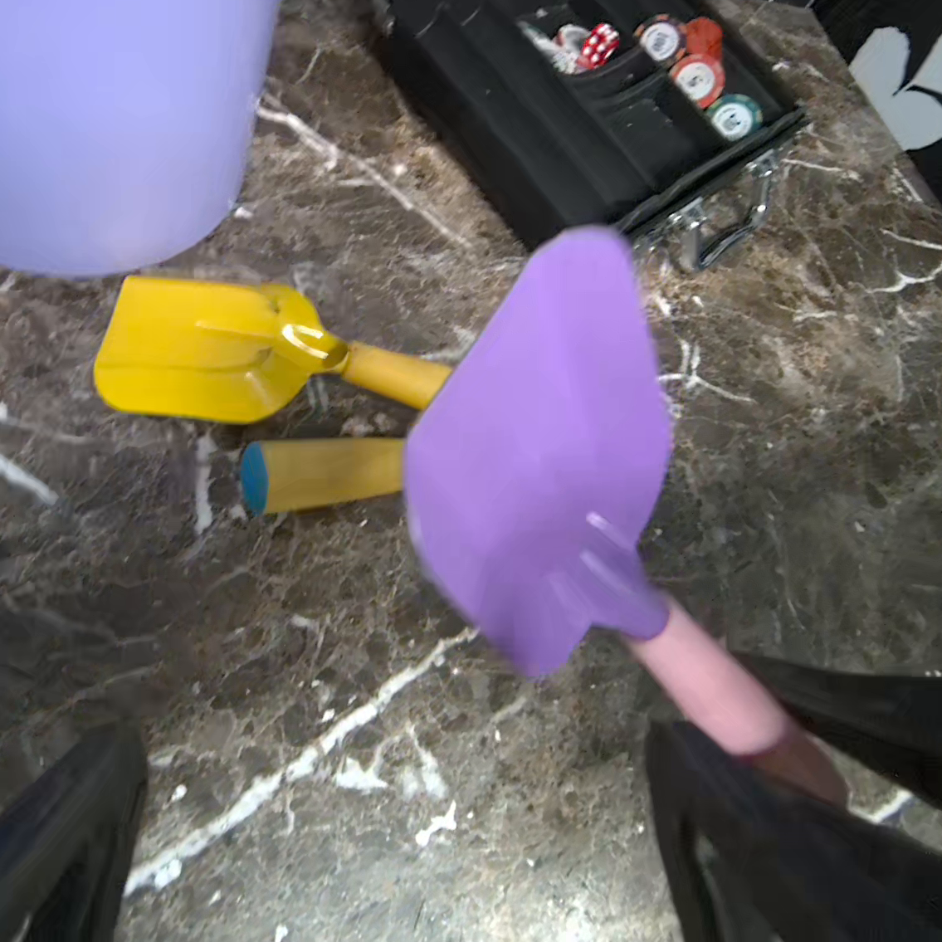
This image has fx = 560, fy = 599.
> To spot the yellow spade near (205, 349) near the end of an edge-to-edge sweep of the photo, should the sweep begin at the left or right edge?
A) right
B) left
A)
> As seen from the camera, a string stretched from the gripper to the yellow spade near (205, 349) would run in which direction, right or left?
A) right
B) left
B)
